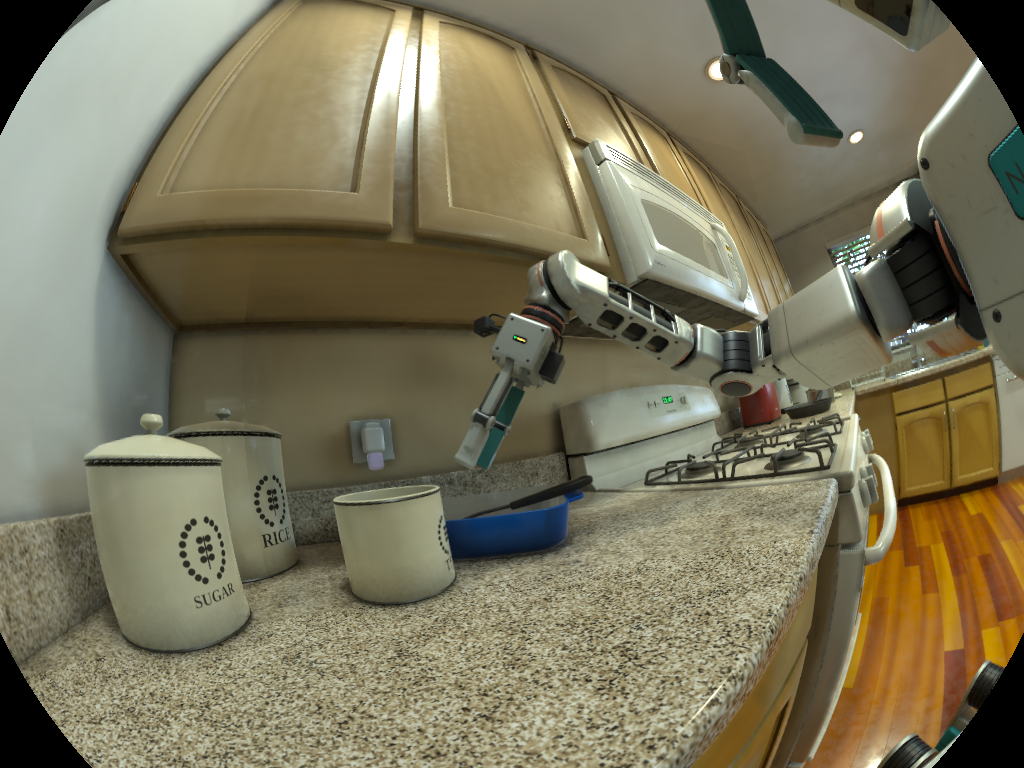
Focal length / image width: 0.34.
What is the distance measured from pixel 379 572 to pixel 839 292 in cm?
61.4

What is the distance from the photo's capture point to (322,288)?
1.649 ft

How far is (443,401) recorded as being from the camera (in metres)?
0.74

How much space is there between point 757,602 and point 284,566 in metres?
0.53

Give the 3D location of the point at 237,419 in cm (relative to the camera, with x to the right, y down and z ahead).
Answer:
(-52.1, 6.7, 50.4)

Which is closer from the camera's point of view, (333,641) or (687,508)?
(333,641)

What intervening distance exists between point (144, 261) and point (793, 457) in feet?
3.76

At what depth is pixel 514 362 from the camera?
0.41m

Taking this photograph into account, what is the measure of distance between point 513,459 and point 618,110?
1294 mm

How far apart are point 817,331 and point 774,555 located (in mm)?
291

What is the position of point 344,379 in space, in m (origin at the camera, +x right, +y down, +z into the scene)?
(-0.339, -0.009, 0.638)

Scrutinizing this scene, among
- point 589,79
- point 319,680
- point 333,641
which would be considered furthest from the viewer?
point 589,79

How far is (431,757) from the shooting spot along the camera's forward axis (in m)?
0.09

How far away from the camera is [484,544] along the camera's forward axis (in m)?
0.39

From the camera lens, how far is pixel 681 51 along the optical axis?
31.58 inches

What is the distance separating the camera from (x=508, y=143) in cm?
57.9

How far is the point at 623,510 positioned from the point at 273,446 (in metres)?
0.55

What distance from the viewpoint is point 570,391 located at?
94.1 cm

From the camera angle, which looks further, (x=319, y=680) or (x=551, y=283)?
(x=551, y=283)

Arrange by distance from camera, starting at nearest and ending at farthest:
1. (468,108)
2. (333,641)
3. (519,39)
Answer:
(333,641) < (468,108) < (519,39)

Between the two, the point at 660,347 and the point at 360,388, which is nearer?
the point at 660,347

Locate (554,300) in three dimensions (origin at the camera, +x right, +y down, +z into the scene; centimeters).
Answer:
(5.7, -11.3, 45.1)

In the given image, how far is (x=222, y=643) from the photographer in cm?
14.9
